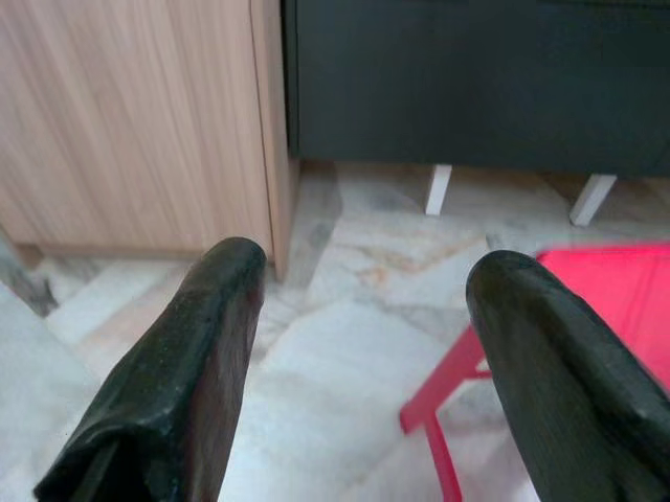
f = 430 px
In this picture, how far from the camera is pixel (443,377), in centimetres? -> about 58.6 centimetres
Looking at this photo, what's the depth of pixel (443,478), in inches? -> about 23.0 inches
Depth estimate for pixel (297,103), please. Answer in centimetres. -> about 82.4 centimetres
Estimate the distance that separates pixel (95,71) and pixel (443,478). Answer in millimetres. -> about 757 millimetres
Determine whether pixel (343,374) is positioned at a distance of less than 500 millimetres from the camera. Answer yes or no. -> no
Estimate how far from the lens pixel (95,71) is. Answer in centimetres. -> about 61.0 centimetres
